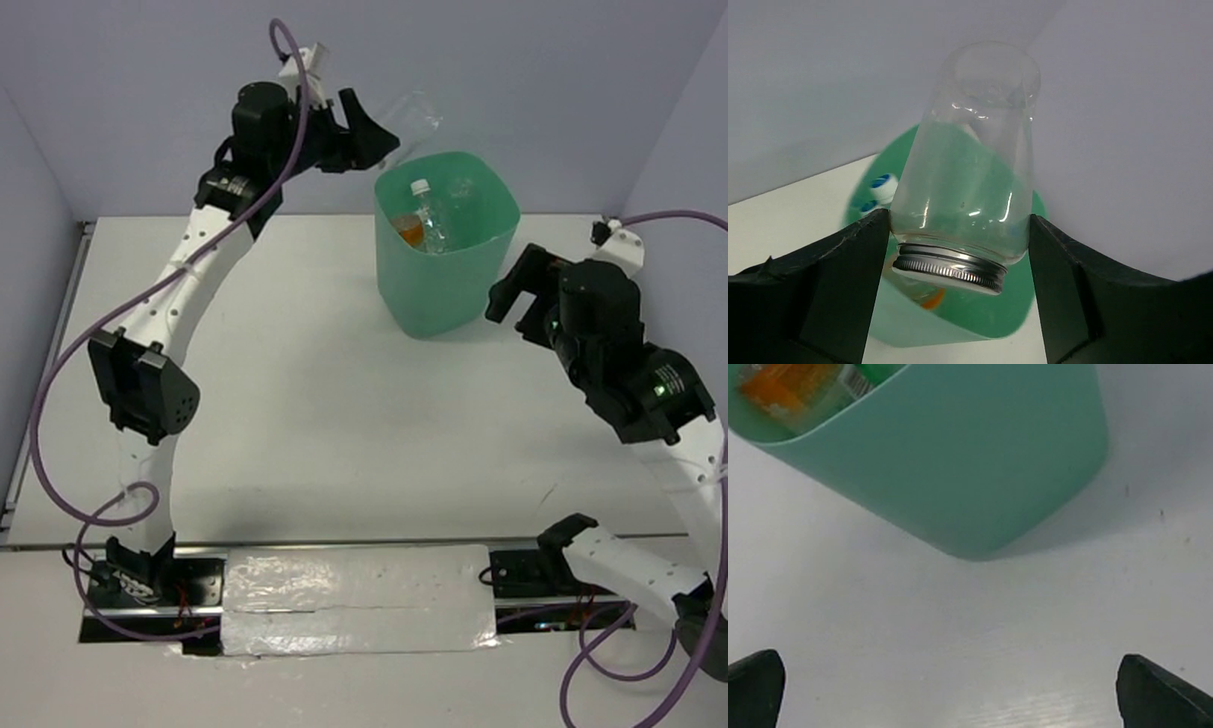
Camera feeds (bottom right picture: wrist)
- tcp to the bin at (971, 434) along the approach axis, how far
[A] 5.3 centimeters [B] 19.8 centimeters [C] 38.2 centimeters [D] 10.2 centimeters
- B
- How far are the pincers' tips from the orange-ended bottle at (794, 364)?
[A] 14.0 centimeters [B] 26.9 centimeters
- B
